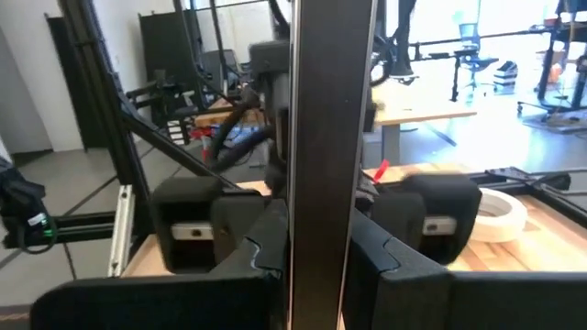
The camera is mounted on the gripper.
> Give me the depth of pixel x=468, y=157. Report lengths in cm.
Roughly 254.0 centimeters from the viewpoint.
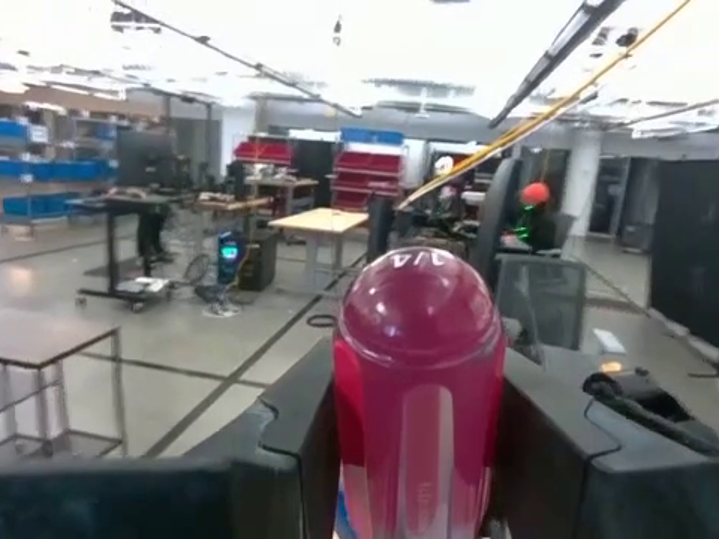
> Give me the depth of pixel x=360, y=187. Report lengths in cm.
Roughly 587.8 centimeters from the viewpoint.
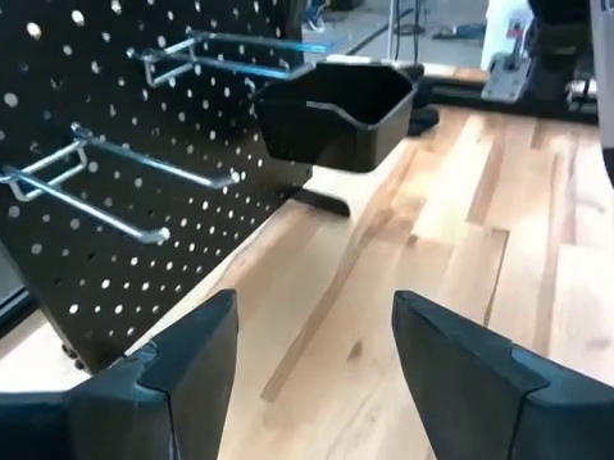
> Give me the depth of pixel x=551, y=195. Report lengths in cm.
Roughly 47.3 centimeters from the viewpoint.
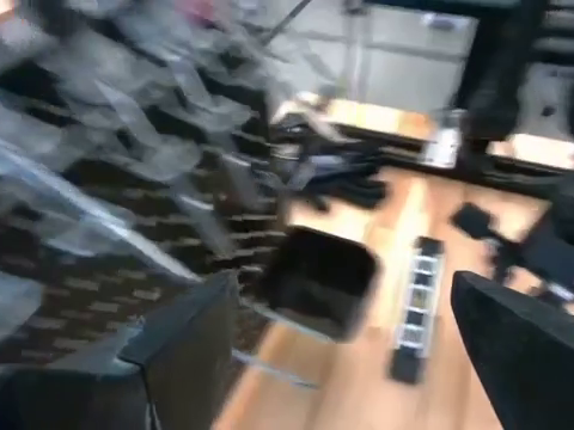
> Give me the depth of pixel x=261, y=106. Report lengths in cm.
Roughly 34.5 centimeters from the viewpoint.
